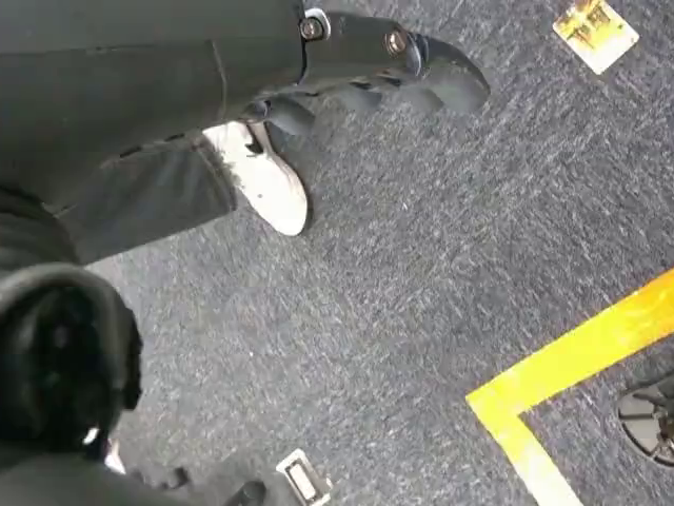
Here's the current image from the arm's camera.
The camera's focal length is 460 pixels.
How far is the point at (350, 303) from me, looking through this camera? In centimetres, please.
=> 51.0 cm
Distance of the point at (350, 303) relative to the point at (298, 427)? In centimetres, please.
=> 18.5 cm
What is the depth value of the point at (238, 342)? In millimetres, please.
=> 614 mm
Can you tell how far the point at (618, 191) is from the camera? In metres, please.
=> 0.354 m
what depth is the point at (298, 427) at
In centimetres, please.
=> 57.2 cm
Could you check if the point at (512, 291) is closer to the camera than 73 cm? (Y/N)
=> Y
